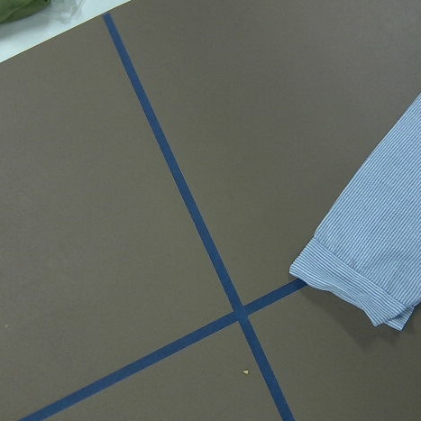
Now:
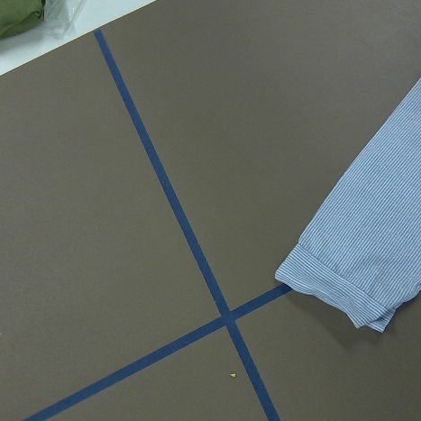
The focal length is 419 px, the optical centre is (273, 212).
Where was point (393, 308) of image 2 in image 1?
[412, 306]
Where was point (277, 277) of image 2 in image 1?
[291, 271]
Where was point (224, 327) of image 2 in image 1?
[237, 323]
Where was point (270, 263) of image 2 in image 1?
[285, 257]
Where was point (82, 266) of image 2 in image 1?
[91, 258]
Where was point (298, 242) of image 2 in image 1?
[314, 236]
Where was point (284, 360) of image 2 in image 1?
[298, 357]
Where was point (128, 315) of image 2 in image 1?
[138, 308]
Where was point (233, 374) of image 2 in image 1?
[245, 371]
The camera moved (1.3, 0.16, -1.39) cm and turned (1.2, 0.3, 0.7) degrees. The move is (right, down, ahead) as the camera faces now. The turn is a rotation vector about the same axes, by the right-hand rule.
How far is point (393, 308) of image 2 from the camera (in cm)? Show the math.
Match in image 1: (412, 306)
Lens distortion: small
Corrected for the turn = (412, 306) rotated by (-1.2, -0.3, -0.7) degrees = (411, 313)
Shift in x = 411 - 393 = 18 px
Pixels from centre = 411 - 273 = 138 px
Depth = (focal length · move right - pixels from centre · move ahead) / shift = (419 · 1.3 - 138 · (-1.39)) / 18 = (544.7 - (-191.82)) / 18 = 736.52 / 18 = 40.9 cm
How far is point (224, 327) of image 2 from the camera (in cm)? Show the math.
Match in image 1: (237, 323)
Lens distortion: small
Corrected for the turn = (237, 323) rotated by (-1.2, -0.3, -0.7) degrees = (236, 333)
Shift in x = 236 - 224 = 12 px
Pixels from centre = 236 - 273 = -37 px
Depth = (focal length · move right - pixels from centre · move ahead) / shift = (419 · 1.3 - (-37) · (-1.39)) / 12 = (544.7 - 51.43) / 12 = 493.27 / 12 = 41.1 cm
